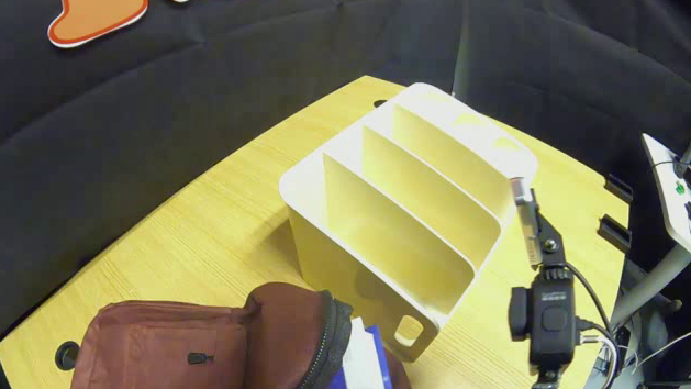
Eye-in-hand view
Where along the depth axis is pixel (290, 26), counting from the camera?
It's about 22.4 inches away.
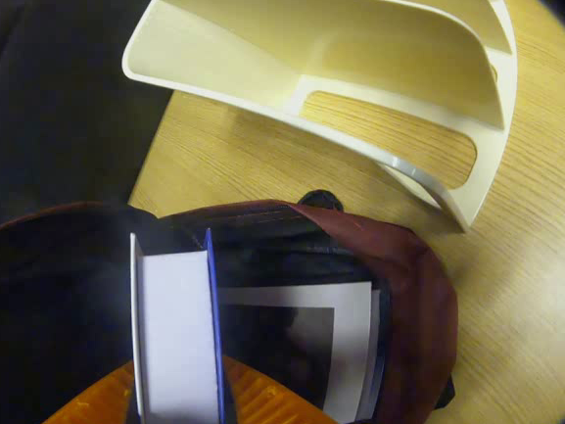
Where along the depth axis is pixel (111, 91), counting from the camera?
It's about 15.6 inches away.
